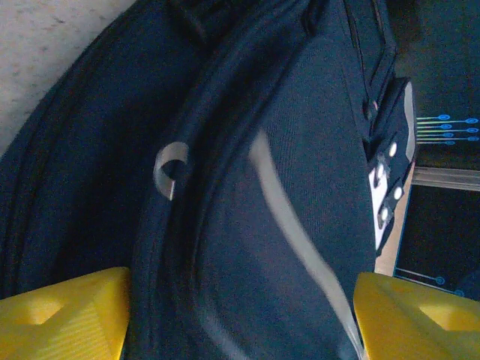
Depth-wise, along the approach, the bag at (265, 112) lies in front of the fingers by 4.4 cm.
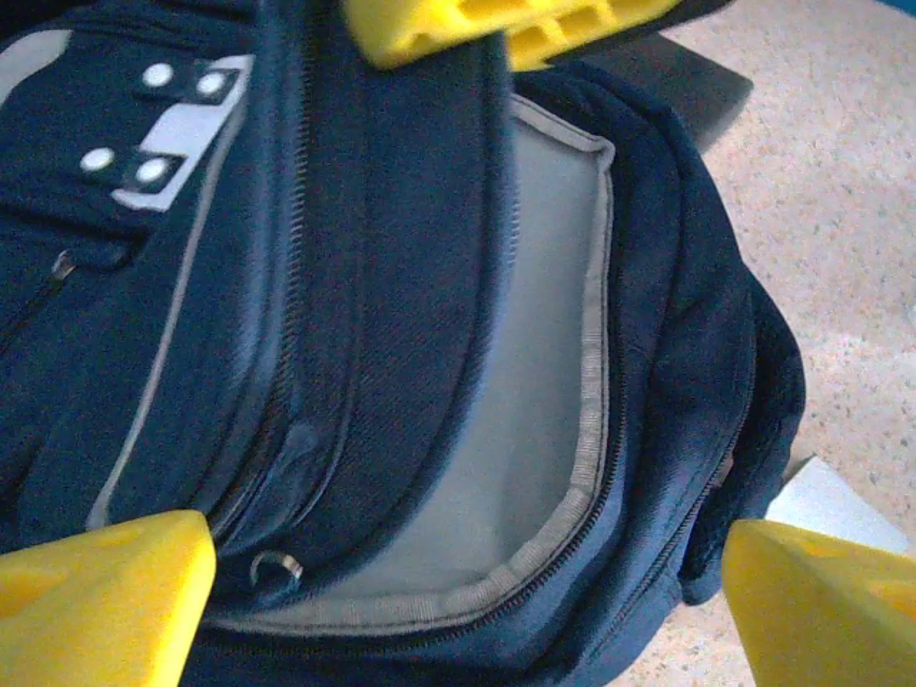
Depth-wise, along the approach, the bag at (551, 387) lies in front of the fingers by 12.7 cm.
